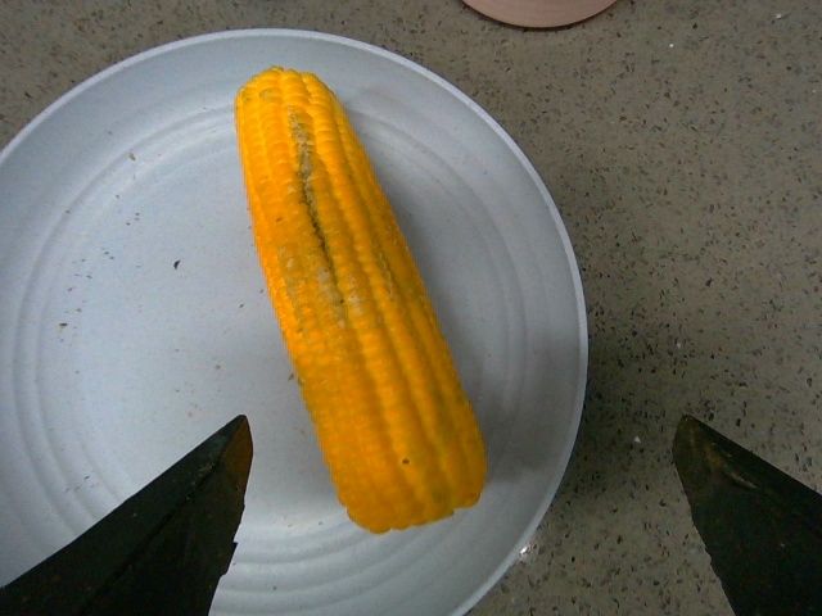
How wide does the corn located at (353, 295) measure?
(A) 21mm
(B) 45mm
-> (B) 45mm
